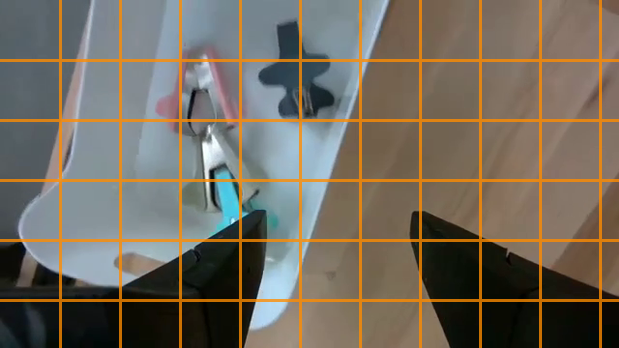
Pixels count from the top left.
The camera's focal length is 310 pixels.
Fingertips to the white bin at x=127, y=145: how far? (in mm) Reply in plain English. Close to 166 mm.
